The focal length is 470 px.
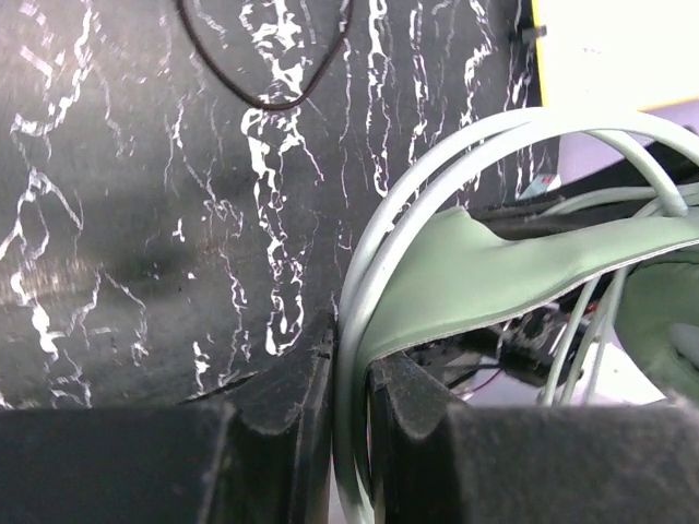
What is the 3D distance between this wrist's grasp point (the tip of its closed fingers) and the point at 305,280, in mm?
278

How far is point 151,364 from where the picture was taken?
34.1cm

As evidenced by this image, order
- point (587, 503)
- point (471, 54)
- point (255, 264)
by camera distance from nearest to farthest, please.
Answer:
1. point (587, 503)
2. point (255, 264)
3. point (471, 54)

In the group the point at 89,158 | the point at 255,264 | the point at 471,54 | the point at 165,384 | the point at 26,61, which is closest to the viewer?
the point at 26,61

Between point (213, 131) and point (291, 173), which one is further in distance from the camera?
point (291, 173)

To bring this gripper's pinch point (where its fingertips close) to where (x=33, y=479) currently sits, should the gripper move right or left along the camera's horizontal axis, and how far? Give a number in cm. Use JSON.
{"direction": "left", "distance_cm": 2.1}

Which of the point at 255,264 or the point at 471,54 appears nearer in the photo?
the point at 255,264

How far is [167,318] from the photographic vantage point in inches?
13.52

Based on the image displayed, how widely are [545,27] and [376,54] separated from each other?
0.263m

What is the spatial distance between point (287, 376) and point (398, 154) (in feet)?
1.340

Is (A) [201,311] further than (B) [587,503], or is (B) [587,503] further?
(A) [201,311]

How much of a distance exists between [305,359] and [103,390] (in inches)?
10.94

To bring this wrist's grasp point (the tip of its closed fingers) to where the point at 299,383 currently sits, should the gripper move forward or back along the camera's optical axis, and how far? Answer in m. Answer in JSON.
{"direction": "back", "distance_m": 0.060}

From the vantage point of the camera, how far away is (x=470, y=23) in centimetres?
51.5

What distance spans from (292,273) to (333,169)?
0.100 meters

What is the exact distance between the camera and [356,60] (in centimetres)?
41.7

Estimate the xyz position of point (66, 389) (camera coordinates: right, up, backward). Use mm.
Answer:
(-184, -82, -305)

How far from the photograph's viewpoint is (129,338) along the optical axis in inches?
12.88

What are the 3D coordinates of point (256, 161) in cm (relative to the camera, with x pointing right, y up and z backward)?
(-7.2, 7.8, -36.9)

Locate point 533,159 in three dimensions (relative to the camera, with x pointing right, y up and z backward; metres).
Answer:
(0.261, 0.145, -0.666)

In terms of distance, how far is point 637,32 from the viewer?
0.549m

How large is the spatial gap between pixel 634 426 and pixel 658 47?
68.1 cm

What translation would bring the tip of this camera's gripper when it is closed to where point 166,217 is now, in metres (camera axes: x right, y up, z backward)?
(-0.127, 0.050, -0.180)

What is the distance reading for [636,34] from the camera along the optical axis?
0.551m

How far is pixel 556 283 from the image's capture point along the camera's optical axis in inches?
4.55

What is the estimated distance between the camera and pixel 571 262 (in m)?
0.119

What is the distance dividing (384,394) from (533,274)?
57 millimetres
